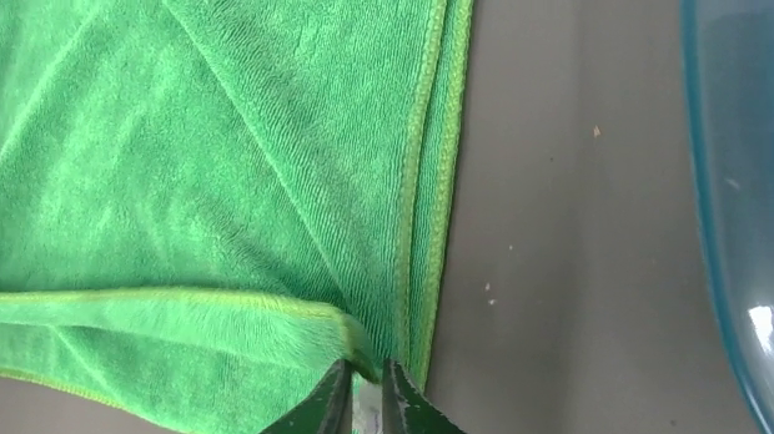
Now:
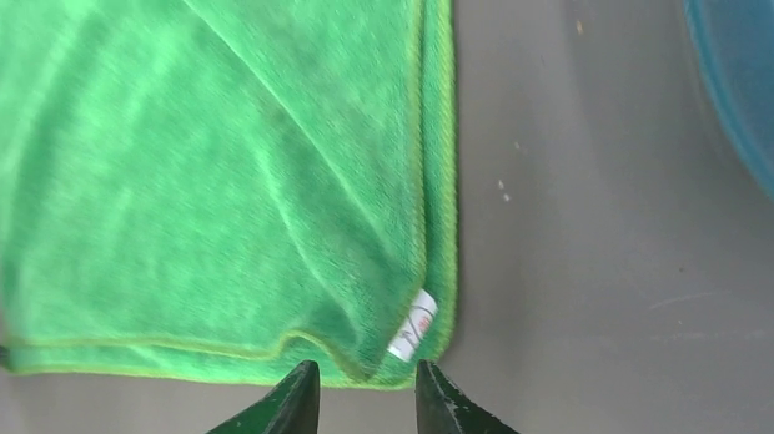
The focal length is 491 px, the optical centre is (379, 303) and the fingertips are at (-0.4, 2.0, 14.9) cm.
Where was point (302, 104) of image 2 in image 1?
[287, 165]
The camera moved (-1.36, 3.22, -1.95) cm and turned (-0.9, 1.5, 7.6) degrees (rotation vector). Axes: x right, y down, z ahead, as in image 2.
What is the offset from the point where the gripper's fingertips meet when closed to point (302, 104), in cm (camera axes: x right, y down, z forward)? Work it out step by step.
In image 1: (287, 165)
Lens distortion: small
Corrected for the turn = (287, 165) rotated by (0.9, -1.5, -7.6) degrees = (255, 170)
Parallax in y = 170 − 104 = 66 px
Pixels from centre = 170 − 303 = -133 px
Depth = (focal length × move down − pixels from centre × move ahead) ÷ parallax = (491 × 3.22 − (-133) × (-1.95)) ÷ 66 = (1581.02 − 259.35) ÷ 66 = 1321.67 ÷ 66 = 20.0 cm
Right of the camera = (x − centre x) × depth ÷ focal length = (302 − 379) × 20.0 ÷ 491 = -3.1 cm
Down from the camera = (y − centre y) × depth ÷ focal length = (104 − 303) × 20.0 ÷ 491 = -8.1 cm
From the fingertips = (right, down, depth) − fingertips = (-3.1, -8.1, 20.0) − (-0.4, 2.0, 14.9) = (-2.7, -10.1, 5.1) cm
If I closed now, would that point be between the fingertips? no
